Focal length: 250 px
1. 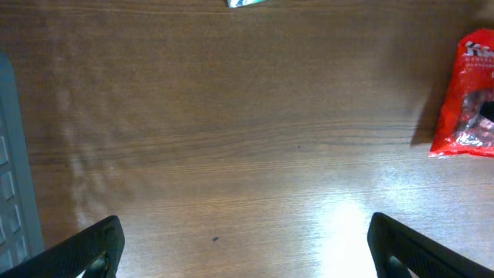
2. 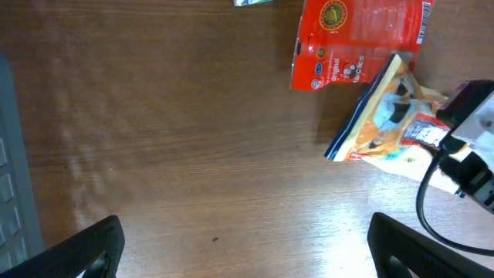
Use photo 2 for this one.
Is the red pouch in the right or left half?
Right.
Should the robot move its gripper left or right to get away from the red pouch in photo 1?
Left.
